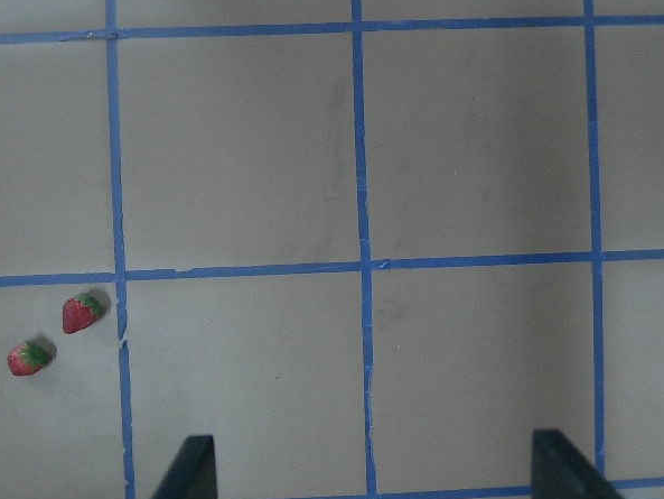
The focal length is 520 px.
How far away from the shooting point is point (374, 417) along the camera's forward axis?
0.523 metres

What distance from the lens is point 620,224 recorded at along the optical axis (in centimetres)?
52.7

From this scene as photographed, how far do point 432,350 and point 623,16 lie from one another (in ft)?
1.265

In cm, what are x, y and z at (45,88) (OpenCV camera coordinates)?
(-27.8, -15.7, 50.5)

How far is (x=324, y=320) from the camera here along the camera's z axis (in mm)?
519

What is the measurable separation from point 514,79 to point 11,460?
627 mm

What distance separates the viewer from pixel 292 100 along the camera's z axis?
514mm

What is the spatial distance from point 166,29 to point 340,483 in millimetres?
482

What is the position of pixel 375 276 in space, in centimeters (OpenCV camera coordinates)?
(4.4, 2.7, 52.0)

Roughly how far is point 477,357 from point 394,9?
0.355m

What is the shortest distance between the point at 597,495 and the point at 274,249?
42.4 cm

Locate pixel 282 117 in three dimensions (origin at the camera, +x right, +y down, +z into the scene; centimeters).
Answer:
(-4.8, -13.0, 51.4)

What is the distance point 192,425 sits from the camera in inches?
20.34

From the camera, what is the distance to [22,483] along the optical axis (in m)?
0.511

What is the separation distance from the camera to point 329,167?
0.516 metres

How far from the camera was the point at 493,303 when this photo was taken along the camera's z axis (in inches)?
20.65

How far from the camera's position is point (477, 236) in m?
0.523

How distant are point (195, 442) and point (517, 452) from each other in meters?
0.477
